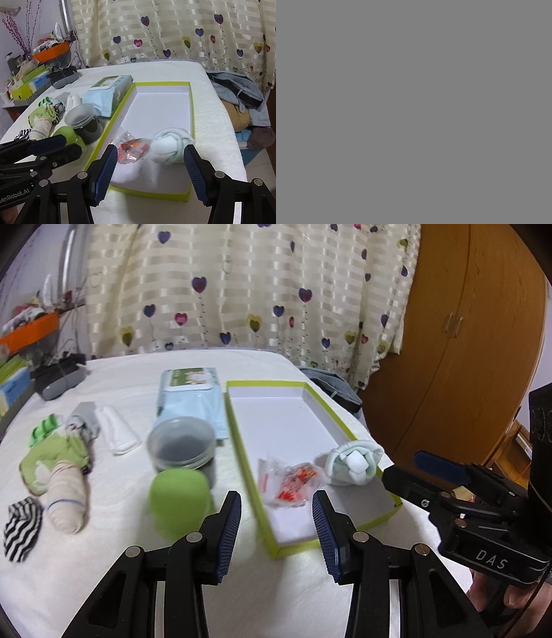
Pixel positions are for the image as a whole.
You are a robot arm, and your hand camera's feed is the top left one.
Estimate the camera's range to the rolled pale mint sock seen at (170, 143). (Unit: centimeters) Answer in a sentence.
The estimated depth of the rolled pale mint sock seen at (170, 143) from the camera is 18.0 centimeters.
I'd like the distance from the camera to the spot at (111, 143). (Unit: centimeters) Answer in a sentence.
The spot at (111, 143) lies at roughly 26.2 centimeters from the camera.
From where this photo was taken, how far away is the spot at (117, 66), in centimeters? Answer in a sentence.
In camera coordinates, the spot at (117, 66) has a depth of 64.4 centimeters.
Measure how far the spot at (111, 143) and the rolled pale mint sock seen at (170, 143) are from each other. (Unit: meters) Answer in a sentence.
In the real scene, the spot at (111, 143) and the rolled pale mint sock seen at (170, 143) are separated by 0.126 meters, point to point.
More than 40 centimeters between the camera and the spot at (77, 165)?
Nope.
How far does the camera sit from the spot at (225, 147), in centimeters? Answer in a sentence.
From where the picture was taken, the spot at (225, 147) is about 20.2 centimeters away.
